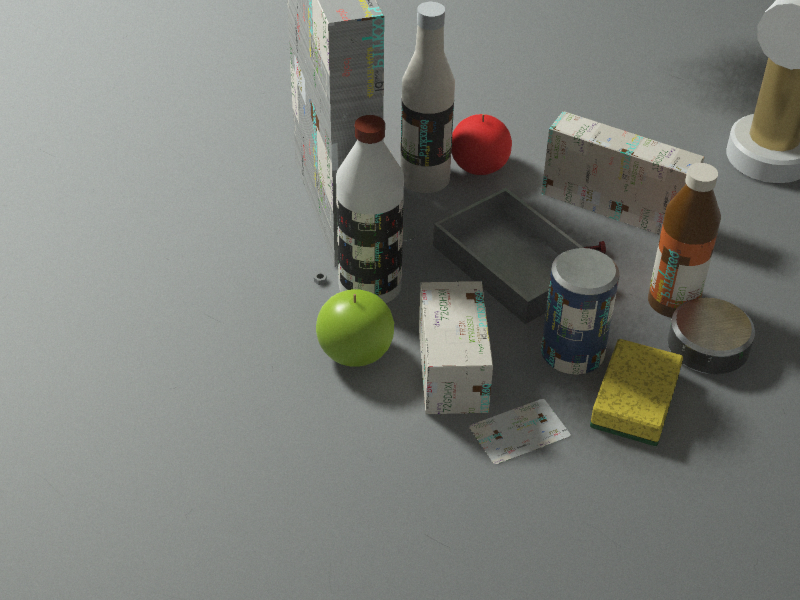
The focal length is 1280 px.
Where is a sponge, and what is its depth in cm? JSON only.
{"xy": [636, 392], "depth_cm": 125.6}
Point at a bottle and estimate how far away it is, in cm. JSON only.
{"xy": [427, 106], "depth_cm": 143.1}
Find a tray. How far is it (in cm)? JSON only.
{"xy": [505, 250], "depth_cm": 144.2}
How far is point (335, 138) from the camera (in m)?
1.300
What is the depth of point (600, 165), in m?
1.449
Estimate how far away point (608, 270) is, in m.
1.245
